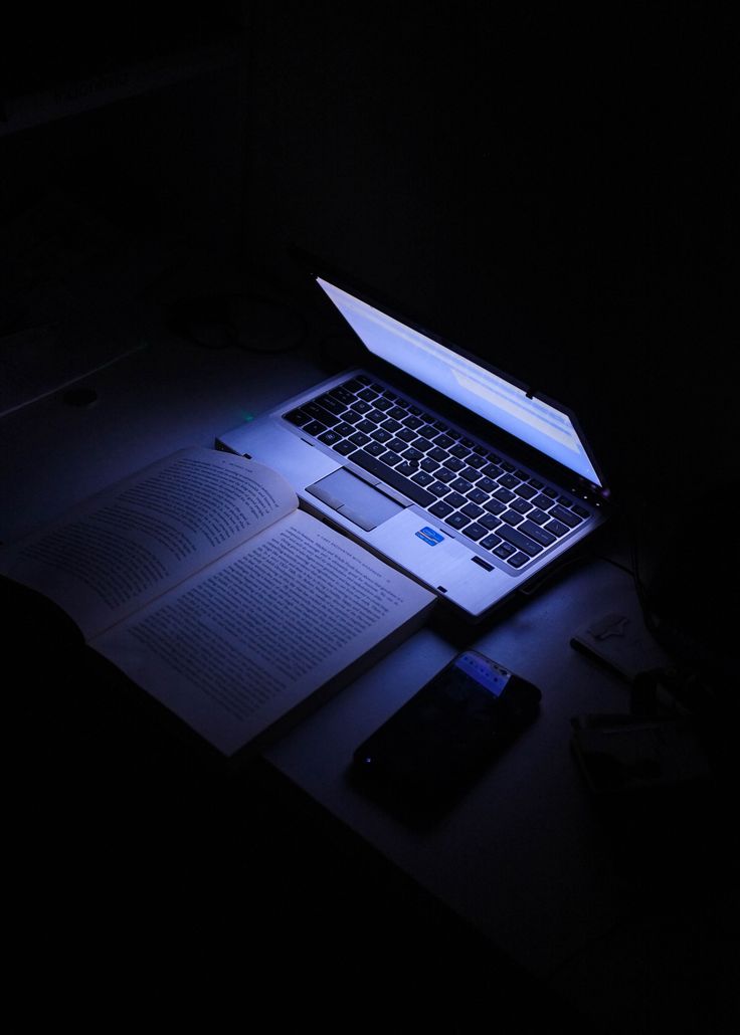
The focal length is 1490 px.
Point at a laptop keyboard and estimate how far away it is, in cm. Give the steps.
Location: (441, 470)
Opposite edges: (313, 400), (561, 539)
Span in the image = sqrt((561 - 313)**2 + (539 - 400)**2) = 284 px
Physical span ~ 24.9 cm
Depth = focal length * physical span / span in the image = 1490 * 24.9 / 284 = 130.6 cm
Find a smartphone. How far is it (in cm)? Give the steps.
Location: (446, 731)
Opposite edges: (363, 787), (523, 679)
Span in the image = sqrt((523 - 363)**2 + (787 - 679)**2) = 193 px
Physical span ~ 14.3 cm
Depth = focal length * physical span / span in the image = 1490 * 14.3 / 193 = 110.4 cm
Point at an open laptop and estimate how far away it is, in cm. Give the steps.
Location: (432, 459)
Opposite edges: (312, 388), (575, 544)
Span in the image = sqrt((575 - 312)**2 + (544 - 388)**2) = 306 px
Physical span ~ 26.5 cm
Depth = focal length * physical span / span in the image = 1490 * 26.5 / 306 = 129.0 cm
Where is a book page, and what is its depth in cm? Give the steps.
Location: (262, 629)
Opposite edges: (139, 682), (396, 574)
Span in the image = sqrt((396 - 139)**2 + (682 - 574)**2) = 279 px
Physical span ~ 21.7 cm
Depth = focal length * physical span / span in the image = 1490 * 21.7 / 279 = 115.9 cm
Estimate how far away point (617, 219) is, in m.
1.220
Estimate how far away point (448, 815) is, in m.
1.075
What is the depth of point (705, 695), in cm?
113.9
